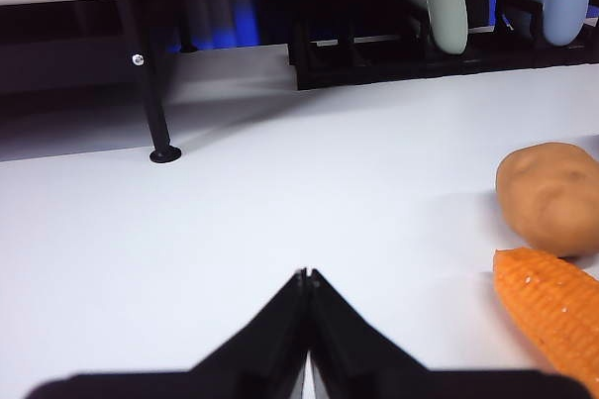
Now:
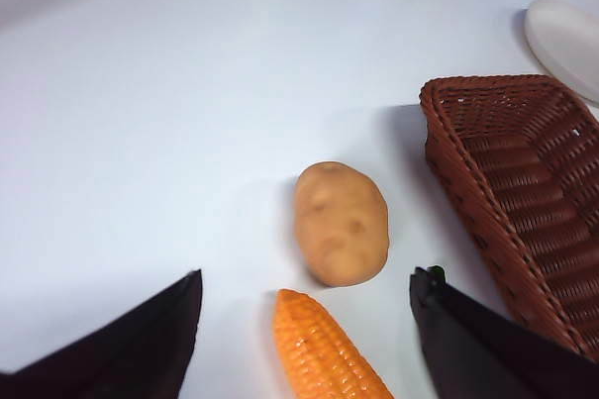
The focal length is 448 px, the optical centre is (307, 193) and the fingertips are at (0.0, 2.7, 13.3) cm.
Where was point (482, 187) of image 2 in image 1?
out of view
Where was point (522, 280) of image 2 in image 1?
out of view
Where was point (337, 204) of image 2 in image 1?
[544, 161]
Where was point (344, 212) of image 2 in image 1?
[555, 165]
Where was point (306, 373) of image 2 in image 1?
[544, 305]
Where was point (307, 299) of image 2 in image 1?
[530, 249]
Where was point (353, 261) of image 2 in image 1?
[580, 206]
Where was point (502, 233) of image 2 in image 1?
out of view
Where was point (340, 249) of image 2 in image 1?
[559, 198]
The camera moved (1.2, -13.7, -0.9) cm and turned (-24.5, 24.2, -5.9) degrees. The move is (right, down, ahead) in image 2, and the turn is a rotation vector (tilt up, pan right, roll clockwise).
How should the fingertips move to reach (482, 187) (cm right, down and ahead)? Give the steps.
Match in image 1: out of view, so can't triangulate
Estimated depth ≈ 31.4 cm
Right of the camera = (x - centre x) · depth / focal length = (482 - 307) · 31.4 / 448 = 12.3 cm
Down from the camera = (y - centre y) · depth / focal length = (187 - 193) · 31.4 / 448 = -0.4 cm
Offset = (right, down, depth) - fingertips = (12.3, -0.4, 31.4) - (0.0, 2.7, 13.3) = (12.3, -3.1, 18.1) cm
Is that point where the fingertips would close? no
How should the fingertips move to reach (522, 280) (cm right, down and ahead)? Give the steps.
Match in image 1: out of view, so can't triangulate
Estimated depth ≈ 29.3 cm
Right of the camera ≈ 13.9 cm
Down from the camera ≈ 5.6 cm
Offset = (right, down, depth) - fingertips = (13.9, 5.6, 29.3) - (0.0, 2.7, 13.3) = (13.9, 2.9, 16.0) cm
Is that point where the fingertips would close? no
